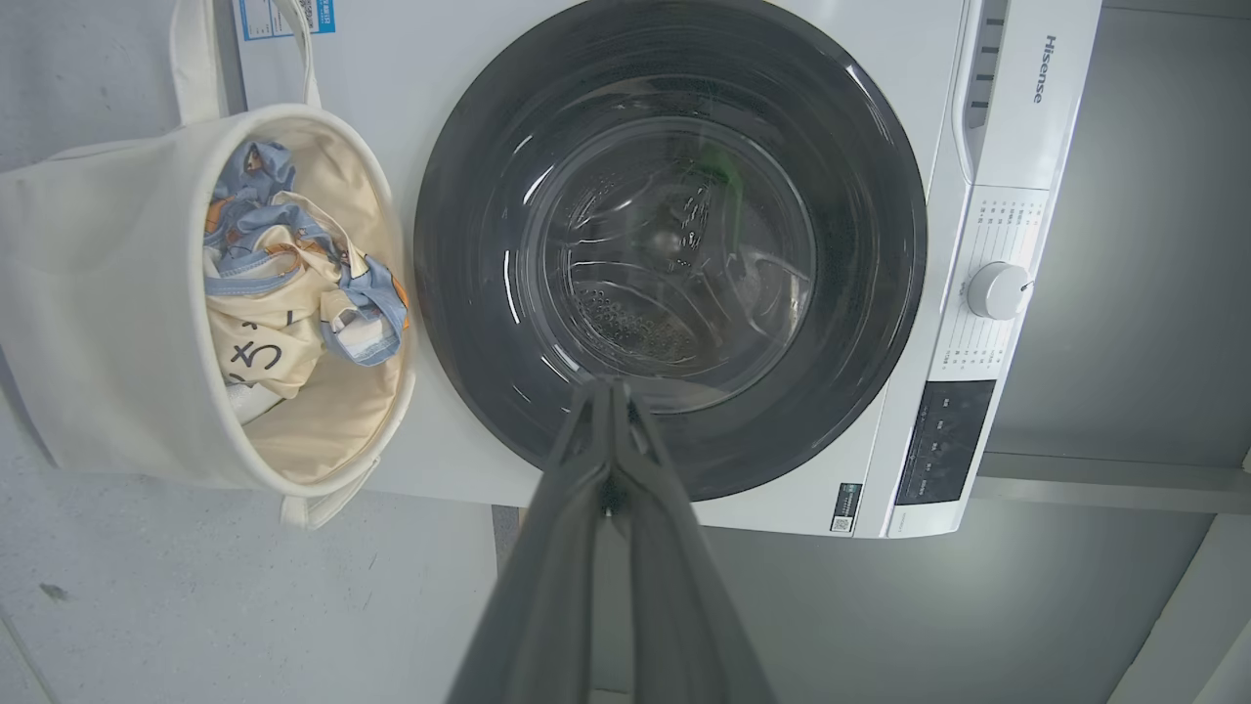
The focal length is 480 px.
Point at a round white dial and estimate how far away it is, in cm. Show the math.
Position in the image: (1001, 285)
Edges: (970, 281), (1026, 299)
Span in the image = sqrt((1026 - 970)^2 + (299 - 281)^2) = 59 px
True span: about 5.2 cm
Distance from the camera = focal length * true span / span in the image = 480 * 5.2 / 59 = 42.3 cm
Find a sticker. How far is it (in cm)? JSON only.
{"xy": [848, 490], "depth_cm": 53.1}
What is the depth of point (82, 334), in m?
0.306
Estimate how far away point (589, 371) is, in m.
0.538
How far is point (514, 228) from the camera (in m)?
0.486
